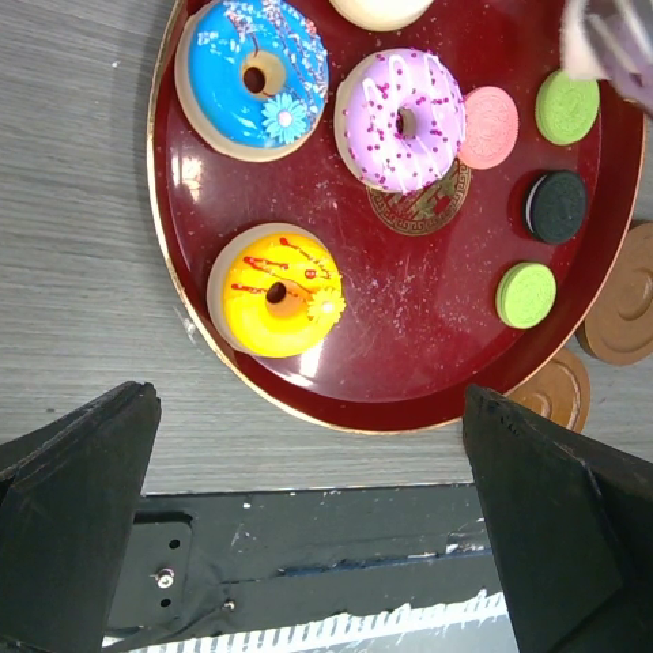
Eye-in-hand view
Would tapping the green macaron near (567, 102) from the left move it closer to the middle of the image?

No.

To help someone find the blue donut near (238, 33), should I tell them to look right of the green macaron in the image?

No.

After a 90-degree counterclockwise rotation of the image, is the purple donut near (397, 119) positioned below or above the yellow donut near (265, 275)?

Above.

If a cursor that belongs on the blue donut near (238, 33) sat on the gold emblem instead, which way would it be off, right or left?

Right.

To help someone find the purple donut near (397, 119), should I tell them to look right of the yellow donut near (265, 275) in the image?

Yes.

If grasping right here misses the gold emblem, should the retry be further to the left or right in the camera view?

Right.

